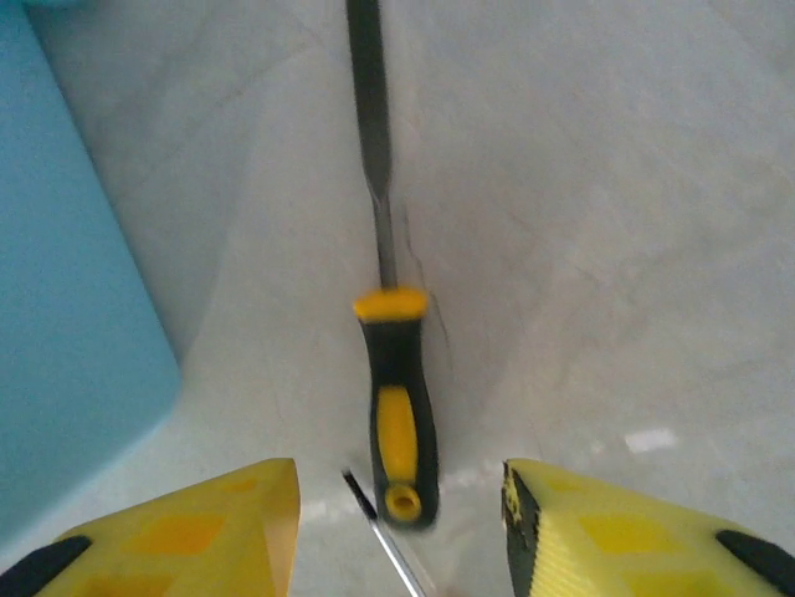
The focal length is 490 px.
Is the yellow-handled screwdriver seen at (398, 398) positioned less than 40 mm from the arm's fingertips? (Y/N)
Y

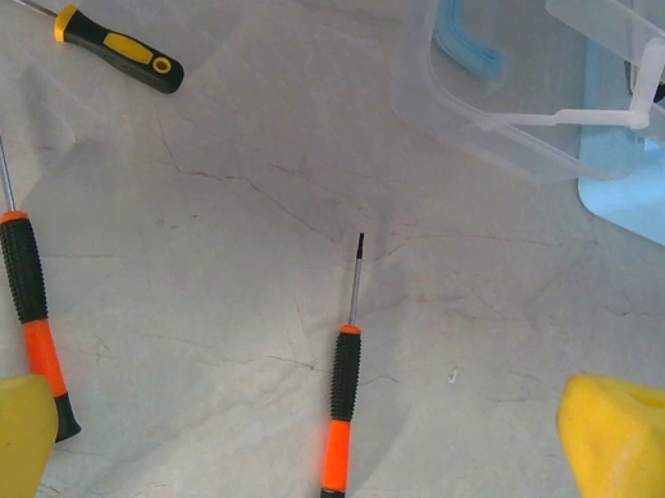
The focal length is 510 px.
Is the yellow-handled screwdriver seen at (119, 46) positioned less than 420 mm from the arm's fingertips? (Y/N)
Y

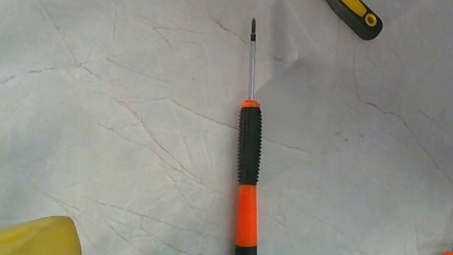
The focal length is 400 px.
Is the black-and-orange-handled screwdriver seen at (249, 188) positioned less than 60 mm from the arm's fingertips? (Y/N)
N

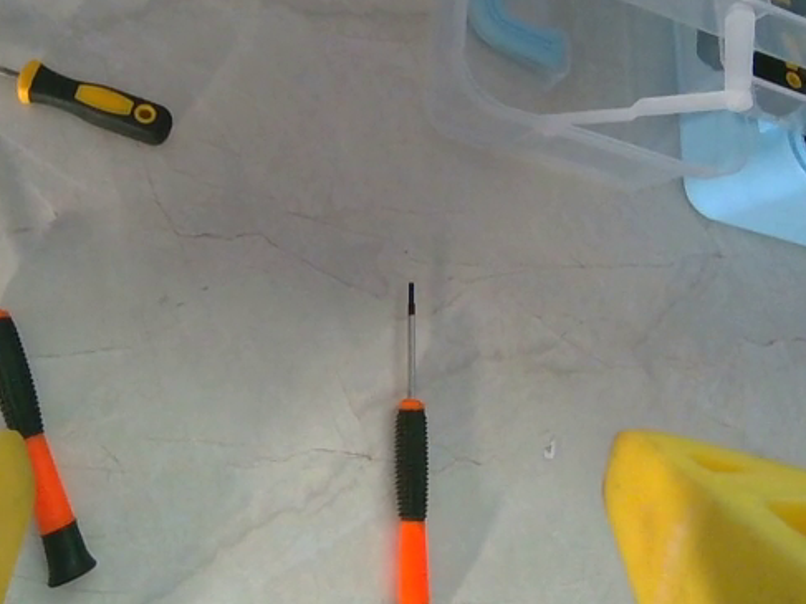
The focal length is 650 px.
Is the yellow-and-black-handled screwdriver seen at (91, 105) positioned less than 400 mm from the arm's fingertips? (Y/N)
Y

